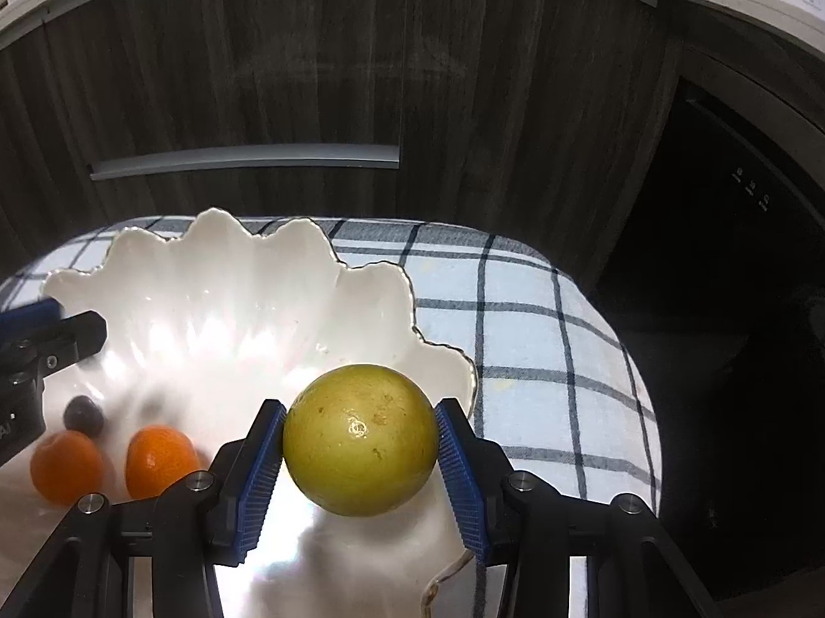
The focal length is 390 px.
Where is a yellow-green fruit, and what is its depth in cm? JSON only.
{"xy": [359, 439], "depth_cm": 9.3}
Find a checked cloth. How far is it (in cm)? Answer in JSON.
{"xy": [529, 324], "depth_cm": 24.8}
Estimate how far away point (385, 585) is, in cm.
13.6
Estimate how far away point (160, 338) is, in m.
0.23
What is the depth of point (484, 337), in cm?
24.5
